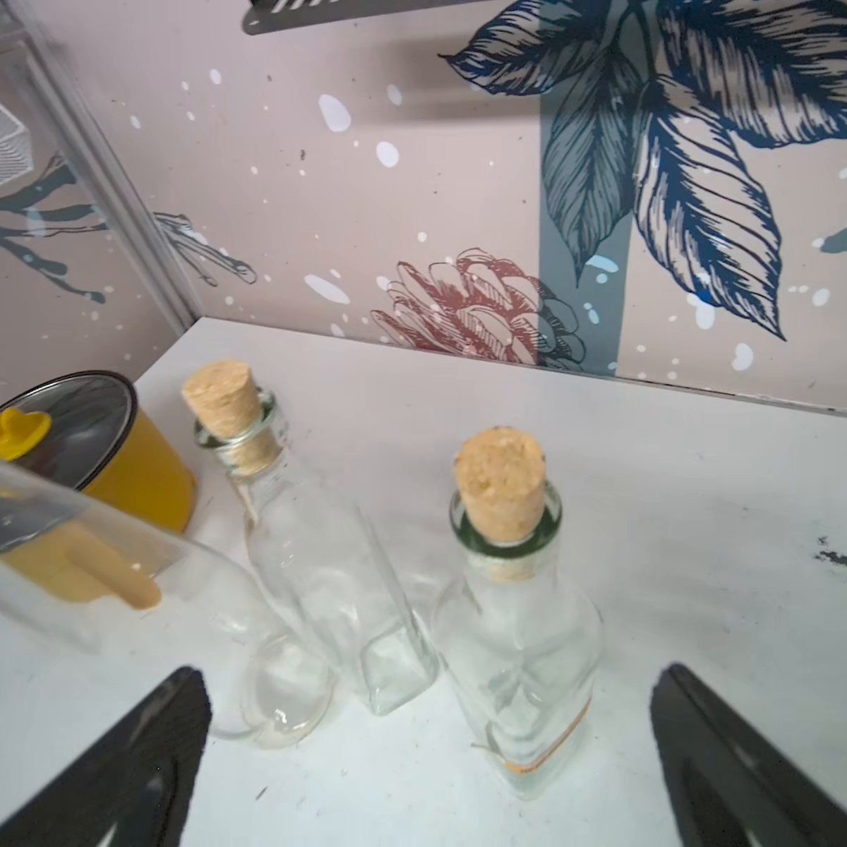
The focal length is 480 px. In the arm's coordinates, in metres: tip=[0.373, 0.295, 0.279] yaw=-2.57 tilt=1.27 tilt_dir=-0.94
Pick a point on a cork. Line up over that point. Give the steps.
Cork: at (497, 466)
Spot straight below the gripper: below the image
Error right in the image ≈ 0.017 m
Error up in the image ≈ 0.044 m
Image right, in the arm's axes = (cos(yaw), sin(yaw)) = (cos(-2.57), sin(-2.57)) = (-0.841, -0.541)
Image up, in the arm's axes = (-sin(yaw), cos(yaw)) = (0.541, -0.841)
Move = error right * image right + error up * image up = 0.017 * (-0.841, -0.541) + 0.044 * (0.541, -0.841) = (0.010, -0.046) m
Goal = tip + move = (0.373, 0.295) + (0.010, -0.046) = (0.383, 0.249) m
Length of the move = sqrt(0.010^2 + (-0.046)^2) = 0.047 m
Lined up before moving (within 0.02 m)? 0.047 >= 0.02, so no
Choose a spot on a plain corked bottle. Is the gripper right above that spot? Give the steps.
Plain corked bottle: at (332, 589)
Spot straight below the gripper: below the image
Error right in the image ≈ -0.064 m
Error up in the image ≈ 0.073 m
Image right, in the arm's axes = (cos(yaw), sin(yaw)) = (cos(-2.57), sin(-2.57)) = (-0.841, -0.541)
Image up, in the arm's axes = (-sin(yaw), cos(yaw)) = (0.541, -0.841)
Move = error right * image right + error up * image up = -0.064 * (-0.841, -0.541) + 0.073 * (0.541, -0.841) = (0.093, -0.027) m
Goal = tip + move = (0.373, 0.295) + (0.093, -0.027) = (0.466, 0.268) m
Length of the move = sqrt(0.093^2 + (-0.027)^2) = 0.097 m
Lined up (within 0.02 m)? 0.097 >= 0.02, so no
